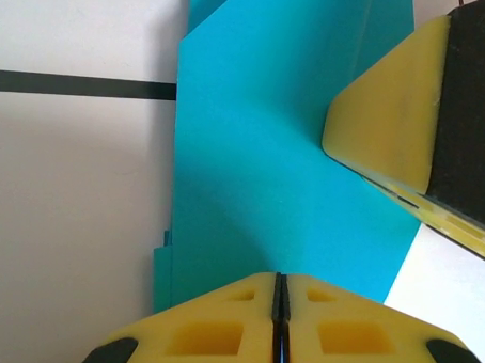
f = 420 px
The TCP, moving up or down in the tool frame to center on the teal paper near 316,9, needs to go 5 centimetres up.
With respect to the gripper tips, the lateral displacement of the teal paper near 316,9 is 1 centimetre to the right.
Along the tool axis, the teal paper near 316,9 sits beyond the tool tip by 5 centimetres.
